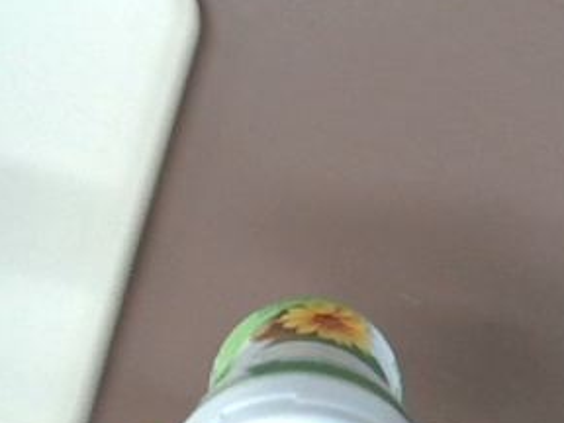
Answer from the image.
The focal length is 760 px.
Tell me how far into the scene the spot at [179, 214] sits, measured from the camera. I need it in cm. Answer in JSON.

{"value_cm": 37.4}

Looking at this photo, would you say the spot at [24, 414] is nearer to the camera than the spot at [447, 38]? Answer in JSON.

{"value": false}

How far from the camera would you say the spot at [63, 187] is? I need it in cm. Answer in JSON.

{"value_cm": 37.5}

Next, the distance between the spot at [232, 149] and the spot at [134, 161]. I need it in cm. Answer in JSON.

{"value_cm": 4.7}

